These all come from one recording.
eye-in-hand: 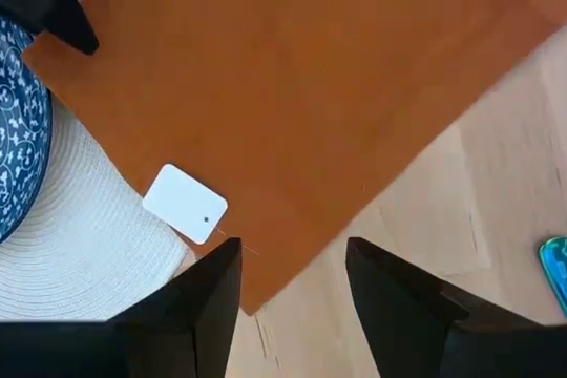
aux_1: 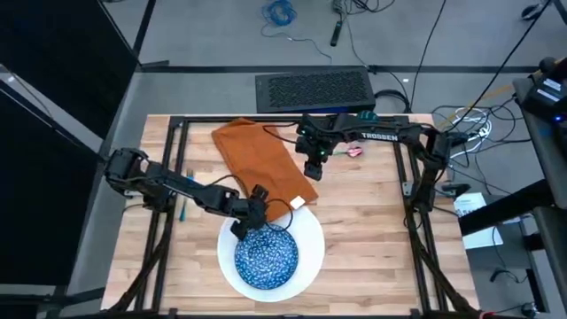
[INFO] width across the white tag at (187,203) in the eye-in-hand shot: 36 millimetres
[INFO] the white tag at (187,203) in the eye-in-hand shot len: 52 millimetres
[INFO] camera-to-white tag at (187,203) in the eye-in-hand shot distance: 227 millimetres
